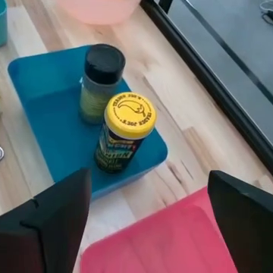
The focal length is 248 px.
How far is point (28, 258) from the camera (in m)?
0.054
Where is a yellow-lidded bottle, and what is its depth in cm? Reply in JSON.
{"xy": [124, 132], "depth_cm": 22.7}
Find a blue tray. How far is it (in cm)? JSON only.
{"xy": [48, 99], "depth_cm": 35.1}
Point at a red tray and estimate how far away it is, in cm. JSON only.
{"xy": [158, 242], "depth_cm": 29.1}
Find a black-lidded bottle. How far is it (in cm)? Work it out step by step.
Position in the image: (99, 84)
Edge pixels: (81, 80), (118, 87)
Span in pixels = sqrt((118 - 81)^2 + (87 - 80)^2) = 38 px
Physical span: about 4.3 cm
Distance = focal length * physical span / span in pixels = 248 * 4.3 / 38 = 28.1 cm
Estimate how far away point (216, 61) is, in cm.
192.3
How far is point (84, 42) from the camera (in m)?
0.425
